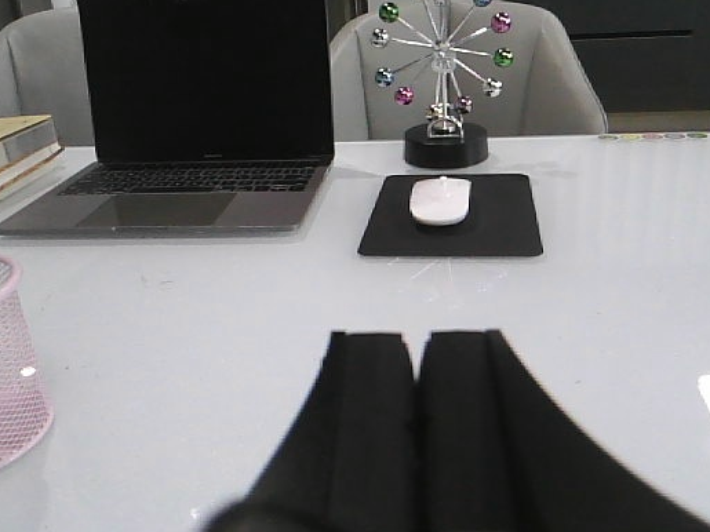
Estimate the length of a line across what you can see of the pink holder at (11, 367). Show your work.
True size ≈ 11.1 cm
Opposite edges: (11, 261), (11, 462)
Size in pixels = 462 − 261 = 201 px
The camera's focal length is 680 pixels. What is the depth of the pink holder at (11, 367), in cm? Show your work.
Distance = focal length × true size ÷ size in pixels = 680 × 11.1 ÷ 201 = 37.6 cm
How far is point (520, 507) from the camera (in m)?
0.077
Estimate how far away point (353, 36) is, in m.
1.014
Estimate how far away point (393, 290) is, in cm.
53.7
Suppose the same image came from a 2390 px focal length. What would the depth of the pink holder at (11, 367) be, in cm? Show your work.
Distance = focal length × true size ÷ size in pixels = 2390 × 11.1 ÷ 201 = 132.0 cm
